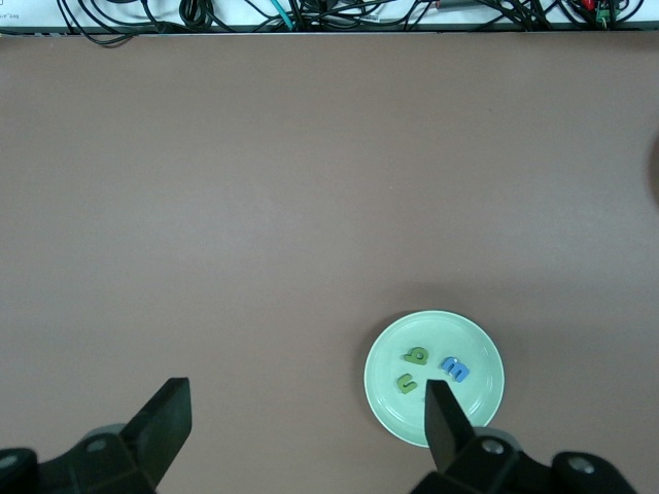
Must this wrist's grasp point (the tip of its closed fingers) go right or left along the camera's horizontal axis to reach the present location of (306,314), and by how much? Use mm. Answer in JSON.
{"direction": "left", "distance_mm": 30}

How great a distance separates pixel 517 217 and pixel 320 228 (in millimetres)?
298

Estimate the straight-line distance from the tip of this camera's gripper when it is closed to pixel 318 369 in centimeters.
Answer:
46.3

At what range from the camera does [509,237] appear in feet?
1.97

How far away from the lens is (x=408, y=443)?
1.979 feet

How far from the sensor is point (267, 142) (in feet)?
2.03

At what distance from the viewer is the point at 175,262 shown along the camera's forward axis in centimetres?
62.3

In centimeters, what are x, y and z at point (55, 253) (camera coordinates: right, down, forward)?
(-44.4, 0.4, 63.2)

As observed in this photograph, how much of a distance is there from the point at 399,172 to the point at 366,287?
0.18 meters

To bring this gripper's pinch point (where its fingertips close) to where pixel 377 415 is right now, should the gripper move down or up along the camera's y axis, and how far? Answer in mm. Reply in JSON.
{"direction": "down", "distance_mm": 176}

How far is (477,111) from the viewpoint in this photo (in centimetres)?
60.5

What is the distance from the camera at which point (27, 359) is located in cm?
63.3

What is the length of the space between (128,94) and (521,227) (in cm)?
64.7

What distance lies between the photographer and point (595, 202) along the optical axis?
595 mm

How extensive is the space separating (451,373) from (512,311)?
13.1 centimetres

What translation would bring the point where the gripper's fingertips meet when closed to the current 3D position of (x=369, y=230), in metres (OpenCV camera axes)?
(0.066, -0.095, 0.446)

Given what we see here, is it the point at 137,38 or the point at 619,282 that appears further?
the point at 137,38

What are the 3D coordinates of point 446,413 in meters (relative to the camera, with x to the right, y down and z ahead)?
(0.035, 0.050, 0.124)

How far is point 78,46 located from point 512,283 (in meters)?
0.78

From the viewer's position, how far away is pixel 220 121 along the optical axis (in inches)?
24.49

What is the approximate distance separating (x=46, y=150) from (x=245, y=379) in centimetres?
48.5

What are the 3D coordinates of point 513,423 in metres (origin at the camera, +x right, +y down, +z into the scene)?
(0.272, 0.259, 0.596)

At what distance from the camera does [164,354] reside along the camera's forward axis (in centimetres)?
62.3
